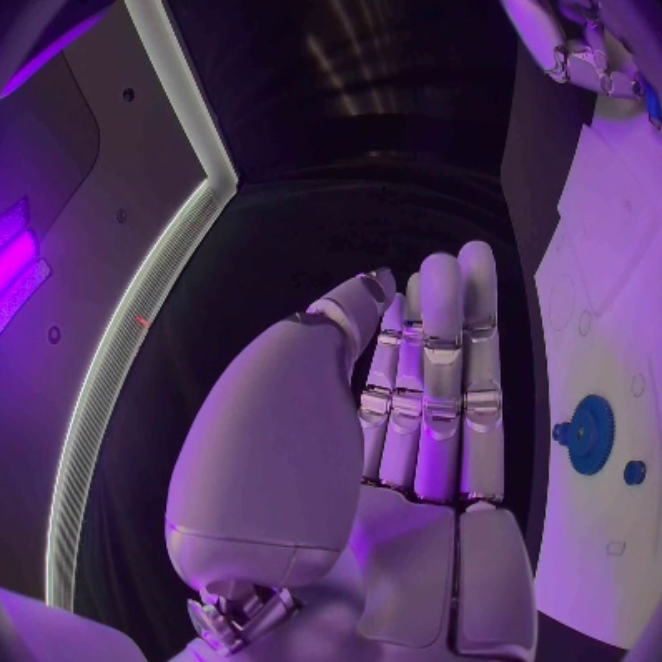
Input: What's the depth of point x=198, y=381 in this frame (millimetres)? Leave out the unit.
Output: 812
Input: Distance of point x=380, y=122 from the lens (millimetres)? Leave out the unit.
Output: 986
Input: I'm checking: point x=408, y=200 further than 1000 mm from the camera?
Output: Nope
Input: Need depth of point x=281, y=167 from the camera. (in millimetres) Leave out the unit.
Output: 1400
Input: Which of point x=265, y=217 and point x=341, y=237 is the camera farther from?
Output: point x=265, y=217
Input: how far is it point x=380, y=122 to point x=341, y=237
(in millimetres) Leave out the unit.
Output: 635
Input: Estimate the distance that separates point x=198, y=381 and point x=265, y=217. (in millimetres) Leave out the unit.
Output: 774
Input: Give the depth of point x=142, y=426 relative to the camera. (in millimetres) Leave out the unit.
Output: 830
